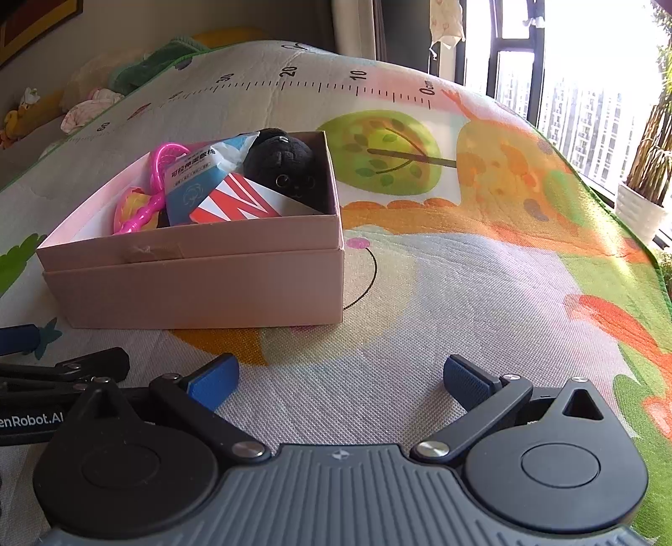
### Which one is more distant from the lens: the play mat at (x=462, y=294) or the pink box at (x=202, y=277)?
The play mat

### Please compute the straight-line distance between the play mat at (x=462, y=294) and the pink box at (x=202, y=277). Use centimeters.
15.8 cm

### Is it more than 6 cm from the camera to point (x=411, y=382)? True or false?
True

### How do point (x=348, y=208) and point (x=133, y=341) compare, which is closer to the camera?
Point (x=133, y=341)

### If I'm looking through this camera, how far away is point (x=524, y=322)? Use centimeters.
17.7 cm

